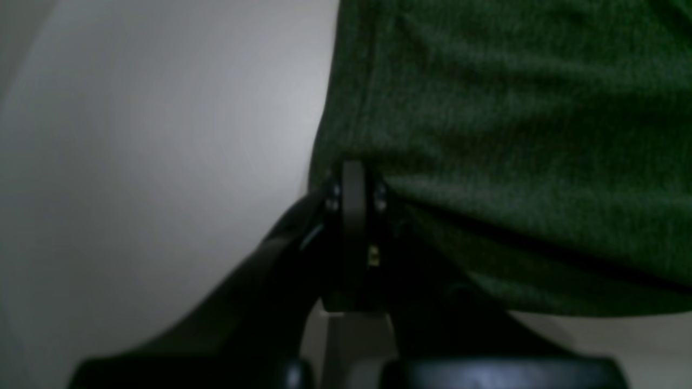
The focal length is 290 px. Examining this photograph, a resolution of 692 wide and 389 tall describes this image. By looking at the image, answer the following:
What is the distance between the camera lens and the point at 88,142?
137 mm

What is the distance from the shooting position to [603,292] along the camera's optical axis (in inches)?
4.16

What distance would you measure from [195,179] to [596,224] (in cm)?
16.0

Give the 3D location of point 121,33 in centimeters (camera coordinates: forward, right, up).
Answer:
(14.0, -11.1, 7.9)

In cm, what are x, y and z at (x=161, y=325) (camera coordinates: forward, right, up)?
(12.3, -8.1, -5.4)

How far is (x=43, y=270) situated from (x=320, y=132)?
144mm

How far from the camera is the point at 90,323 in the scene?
12.7 cm

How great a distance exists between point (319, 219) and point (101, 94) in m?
0.134

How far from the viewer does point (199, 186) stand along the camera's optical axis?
0.418ft

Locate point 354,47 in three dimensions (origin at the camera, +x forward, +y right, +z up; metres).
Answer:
(0.125, 0.001, 0.064)

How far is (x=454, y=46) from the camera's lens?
120 mm

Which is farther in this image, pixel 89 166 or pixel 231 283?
pixel 89 166

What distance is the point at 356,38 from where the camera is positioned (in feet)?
0.411

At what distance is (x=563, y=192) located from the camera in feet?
0.363

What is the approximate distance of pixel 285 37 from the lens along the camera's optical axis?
12.9 cm

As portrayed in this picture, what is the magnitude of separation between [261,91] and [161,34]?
6.0 centimetres

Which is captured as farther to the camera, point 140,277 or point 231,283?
point 140,277

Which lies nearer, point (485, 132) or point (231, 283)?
point (231, 283)

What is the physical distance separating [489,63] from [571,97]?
33 millimetres

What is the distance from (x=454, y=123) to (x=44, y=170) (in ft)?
0.626

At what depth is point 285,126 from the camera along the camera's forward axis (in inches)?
4.93
